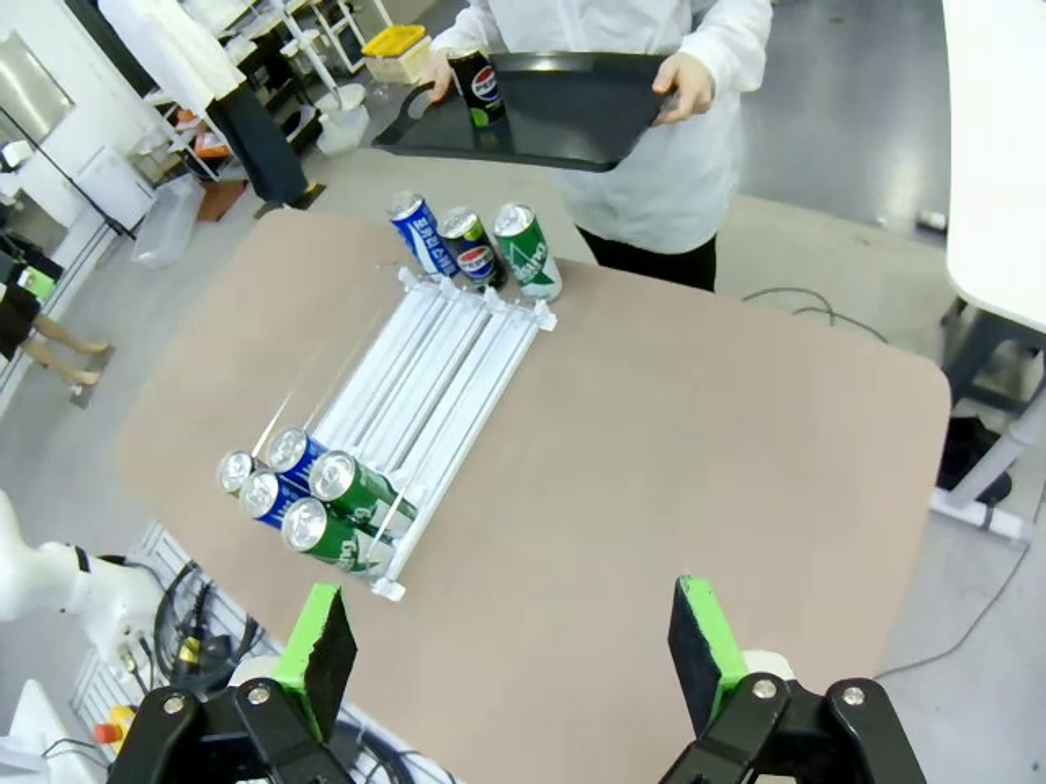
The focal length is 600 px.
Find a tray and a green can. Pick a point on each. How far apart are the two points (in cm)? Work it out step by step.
Tray: pixel (579, 106), depth: about 64.4 cm
Green can: pixel (517, 229), depth: about 63.1 cm
Gap across the image: about 17.8 cm
Depth gap = 64.4 - 63.1 = 1.3 cm
Distance = sqrt(gap across the image^2 + depth gap^2) = sqrt(17.8^2 + 1.3^2) = 17.8 cm
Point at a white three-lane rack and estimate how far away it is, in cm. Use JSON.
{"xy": [412, 409], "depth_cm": 71.6}
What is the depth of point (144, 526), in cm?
206.2
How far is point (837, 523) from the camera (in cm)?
50.8
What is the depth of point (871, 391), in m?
0.55
